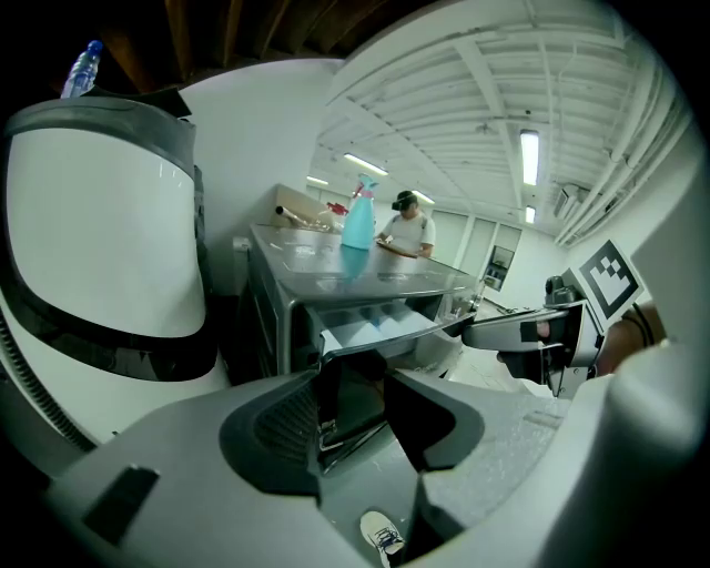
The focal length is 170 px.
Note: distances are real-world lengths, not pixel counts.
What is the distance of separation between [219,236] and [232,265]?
10.42 inches

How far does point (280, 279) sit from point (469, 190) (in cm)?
493.0

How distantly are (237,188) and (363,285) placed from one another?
1.456 m

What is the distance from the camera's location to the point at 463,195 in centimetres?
379.8

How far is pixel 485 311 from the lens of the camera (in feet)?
12.373

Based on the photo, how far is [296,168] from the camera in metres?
1.303

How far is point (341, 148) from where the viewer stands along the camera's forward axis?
10.562ft

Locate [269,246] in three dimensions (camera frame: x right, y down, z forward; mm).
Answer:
(-127, -56, 232)

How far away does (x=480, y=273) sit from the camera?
4.474 m

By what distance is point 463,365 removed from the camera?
1705 mm

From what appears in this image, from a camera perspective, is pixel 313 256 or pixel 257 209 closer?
pixel 313 256

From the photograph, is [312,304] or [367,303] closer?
[312,304]

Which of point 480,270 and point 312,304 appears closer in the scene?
point 312,304

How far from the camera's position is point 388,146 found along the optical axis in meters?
2.733

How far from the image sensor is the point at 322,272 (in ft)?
0.587

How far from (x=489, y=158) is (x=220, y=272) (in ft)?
12.847

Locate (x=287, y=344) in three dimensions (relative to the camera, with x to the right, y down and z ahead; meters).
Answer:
(-0.055, 0.051, 0.131)
